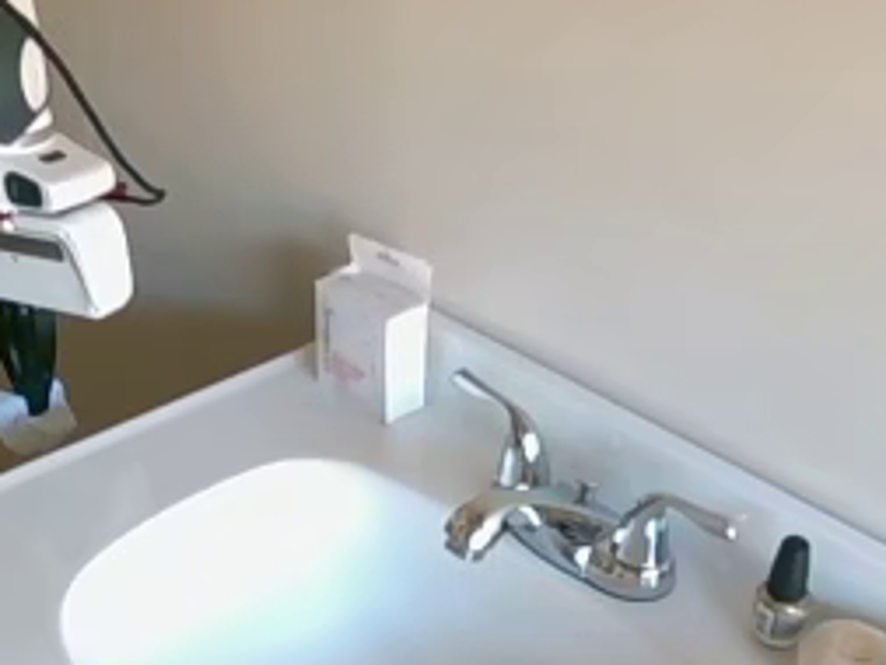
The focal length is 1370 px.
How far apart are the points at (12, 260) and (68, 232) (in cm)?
7.5
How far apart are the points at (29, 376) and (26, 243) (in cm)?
11.3
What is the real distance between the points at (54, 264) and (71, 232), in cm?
4.0
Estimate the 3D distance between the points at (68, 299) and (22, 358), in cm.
9.1
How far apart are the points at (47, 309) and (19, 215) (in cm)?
9.2
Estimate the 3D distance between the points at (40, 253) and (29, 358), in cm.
9.6
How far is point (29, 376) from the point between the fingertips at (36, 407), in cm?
3.6
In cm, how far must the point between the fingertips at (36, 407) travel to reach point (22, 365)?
4.2
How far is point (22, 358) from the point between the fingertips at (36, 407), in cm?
4.8
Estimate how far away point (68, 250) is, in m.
0.942
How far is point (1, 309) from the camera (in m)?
1.022
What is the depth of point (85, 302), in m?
0.959
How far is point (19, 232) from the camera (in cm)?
97.0
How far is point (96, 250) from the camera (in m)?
0.944
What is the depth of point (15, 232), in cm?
97.2
